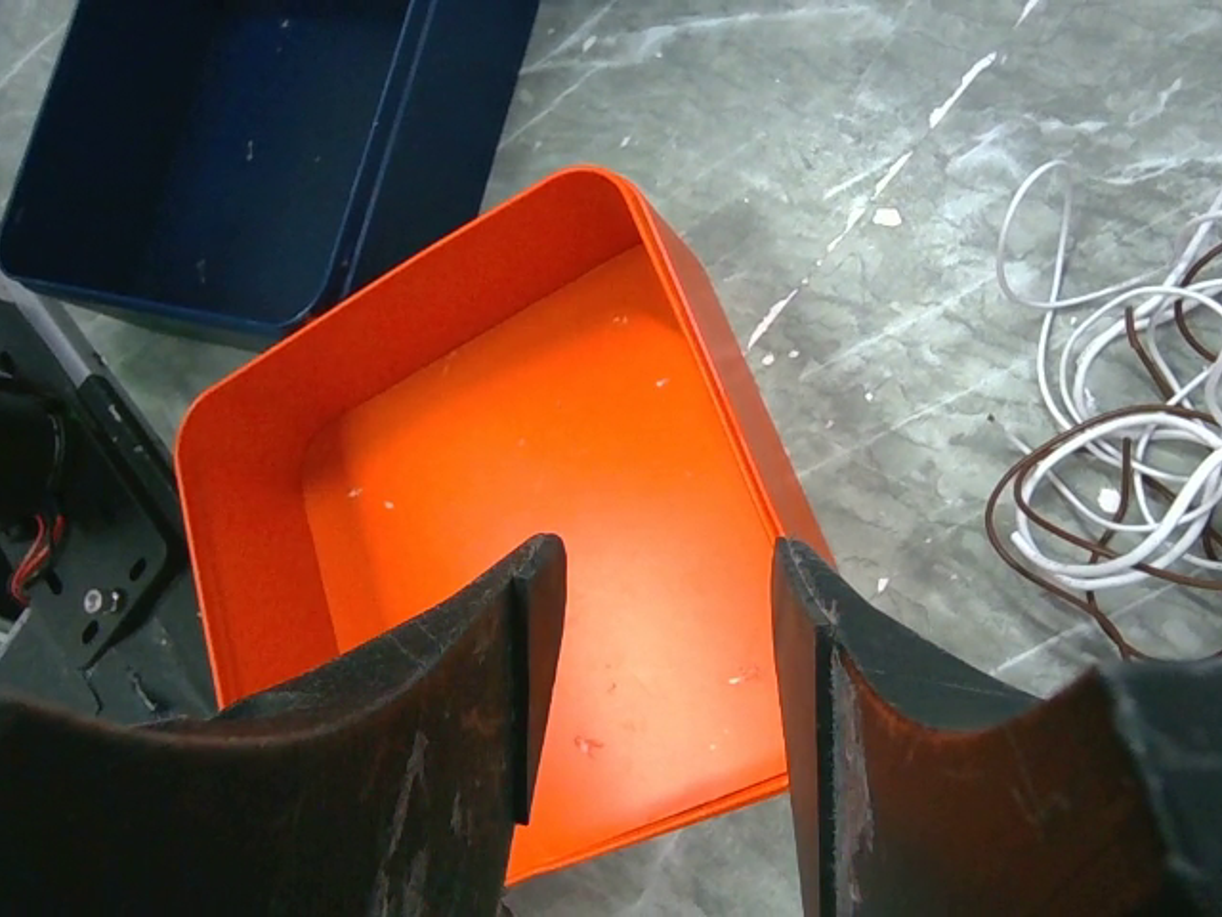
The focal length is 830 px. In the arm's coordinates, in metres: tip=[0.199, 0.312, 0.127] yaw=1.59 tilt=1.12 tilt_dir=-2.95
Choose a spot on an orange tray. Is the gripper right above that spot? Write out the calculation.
Orange tray: pixel (512, 400)
Where the gripper would land: (808, 594)
Error right in the image: about -0.108 m
Error up in the image: about 0.072 m
Image right, in the arm's axes = (cos(yaw), sin(yaw)) = (cos(1.59), sin(1.59)) = (-0.019, 1.000)
Image up, in the arm's axes = (-sin(yaw), cos(yaw)) = (-1.000, -0.019)
Move = error right * image right + error up * image up = -0.108 * (-0.019, 1.000) + 0.072 * (-1.000, -0.019) = (-0.070, -0.109) m
New position = tip + move = (0.199, 0.312) + (-0.070, -0.109) = (0.129, 0.203) m
Length of the move = sqrt((-0.070)^2 + (-0.109)^2) = 0.130 m
Lined up (within 0.02 m)? 0.130 >= 0.02, so no
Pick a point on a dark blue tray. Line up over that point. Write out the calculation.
Dark blue tray: pixel (264, 134)
Where the gripper would land: (808, 594)
Error right in the image: about -0.245 m
Error up in the image: about 0.211 m
Image right, in the arm's axes = (cos(yaw), sin(yaw)) = (cos(1.59), sin(1.59)) = (-0.019, 1.000)
Image up, in the arm's axes = (-sin(yaw), cos(yaw)) = (-1.000, -0.019)
Move = error right * image right + error up * image up = -0.245 * (-0.019, 1.000) + 0.211 * (-1.000, -0.019) = (-0.206, -0.249) m
New position = tip + move = (0.199, 0.312) + (-0.206, -0.249) = (-0.007, 0.063) m
Length of the move = sqrt((-0.206)^2 + (-0.249)^2) = 0.323 m
Lined up to begin with (within 0.02 m)? 0.323 >= 0.02, so no
